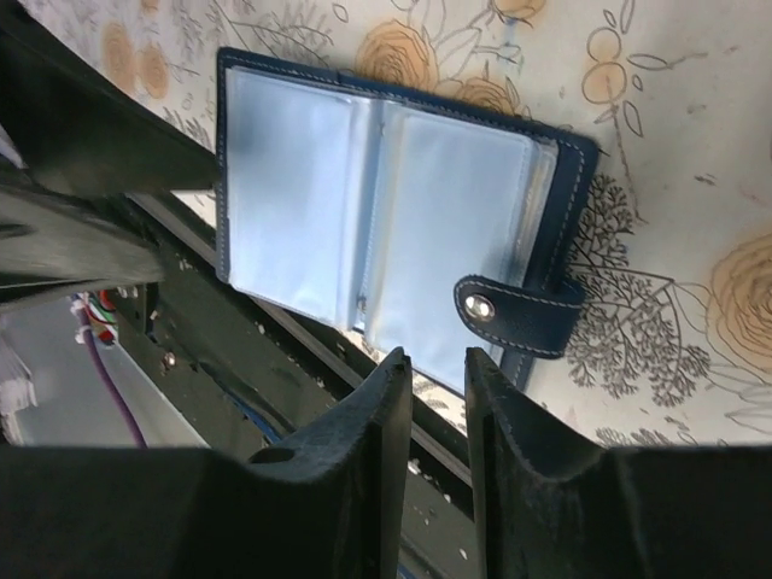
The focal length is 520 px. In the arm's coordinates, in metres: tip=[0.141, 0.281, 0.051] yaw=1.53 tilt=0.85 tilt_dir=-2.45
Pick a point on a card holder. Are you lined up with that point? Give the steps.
Card holder: at (384, 217)
Spot straight below the gripper: (477, 338)
Offset right in the image ≈ -0.049 m
Offset up in the image ≈ 0.033 m
Image right, in the arm's axes = (cos(yaw), sin(yaw)) = (cos(1.53), sin(1.53)) = (0.041, 0.999)
Image up, in the arm's axes = (-sin(yaw), cos(yaw)) = (-0.999, 0.041)
Move = offset right * image right + offset up * image up = -0.049 * (0.041, 0.999) + 0.033 * (-0.999, 0.041) = (-0.035, -0.048) m
Goal = tip + move = (0.141, 0.281) + (-0.035, -0.048) = (0.106, 0.233) m
Length of the move = sqrt((-0.035)^2 + (-0.048)^2) = 0.059 m
Lined up (within 0.02 m)? 0.059 >= 0.02, so no
